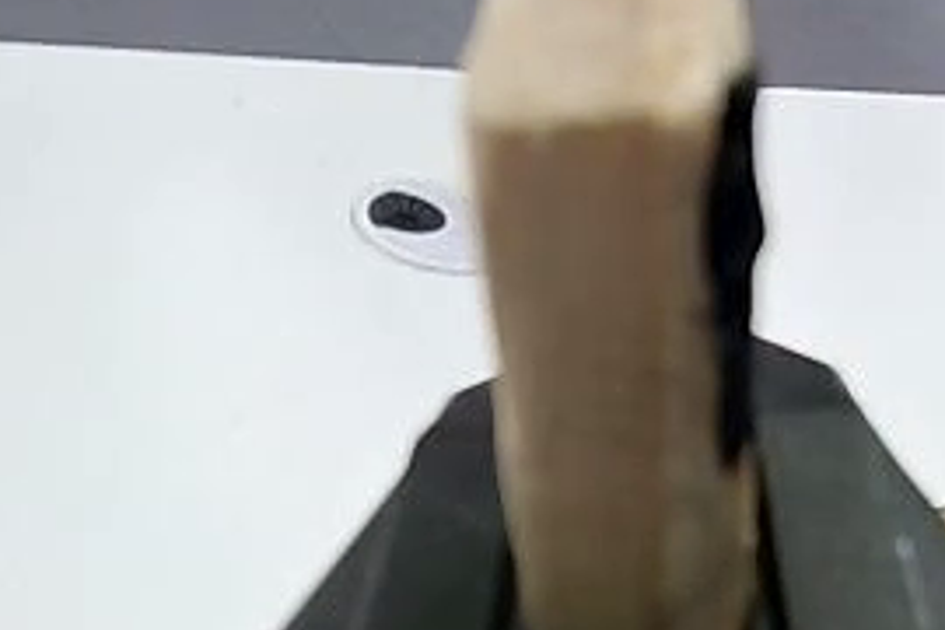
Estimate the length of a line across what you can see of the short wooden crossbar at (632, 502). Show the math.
Actual size ≈ 1.4 cm
Endpoints: (506, 509), (757, 497)
Size in pixels = √((757 - 506)² + (509 - 497)²) = 251 px
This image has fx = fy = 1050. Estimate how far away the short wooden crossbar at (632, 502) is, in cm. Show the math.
Depth = focal length · actual size / size in pixels = 1050 · 1.4 / 251 = 5.9 cm
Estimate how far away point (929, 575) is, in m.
0.061
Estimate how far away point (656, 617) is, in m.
0.063
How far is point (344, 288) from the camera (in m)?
0.376
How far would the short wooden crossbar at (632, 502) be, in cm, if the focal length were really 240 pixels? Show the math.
Depth = focal length · actual size / size in pixels = 240 · 1.4 / 251 = 1.3 cm
